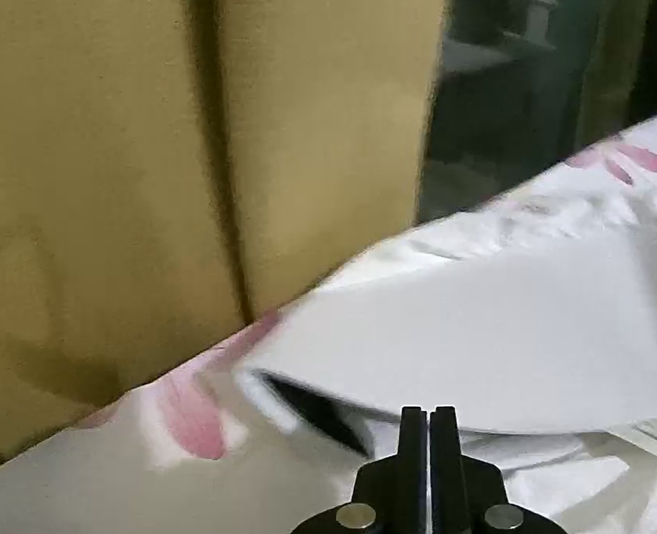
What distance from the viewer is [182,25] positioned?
0.128m

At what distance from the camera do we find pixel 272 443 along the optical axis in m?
0.176

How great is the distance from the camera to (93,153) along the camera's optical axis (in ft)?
0.460

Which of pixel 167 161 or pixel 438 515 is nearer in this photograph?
pixel 438 515

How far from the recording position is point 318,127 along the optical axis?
0.183 m

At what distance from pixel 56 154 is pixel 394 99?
13.3 centimetres

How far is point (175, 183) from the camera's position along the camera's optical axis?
168 millimetres

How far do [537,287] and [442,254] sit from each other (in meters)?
0.055

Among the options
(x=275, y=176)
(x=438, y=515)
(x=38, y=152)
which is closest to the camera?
(x=438, y=515)

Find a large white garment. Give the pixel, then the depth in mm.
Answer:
(550,322), 174 mm

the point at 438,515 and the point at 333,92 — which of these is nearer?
the point at 438,515

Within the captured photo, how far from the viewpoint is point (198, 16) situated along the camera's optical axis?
131 mm

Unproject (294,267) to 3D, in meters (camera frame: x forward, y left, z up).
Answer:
(0.233, 0.017, 0.000)

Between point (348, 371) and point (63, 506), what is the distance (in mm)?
128

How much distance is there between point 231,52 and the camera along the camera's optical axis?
0.141 meters

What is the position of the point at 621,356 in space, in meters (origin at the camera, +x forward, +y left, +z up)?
(0.159, -0.111, -0.034)

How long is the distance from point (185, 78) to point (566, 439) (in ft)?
0.572

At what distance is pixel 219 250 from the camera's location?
20.5cm
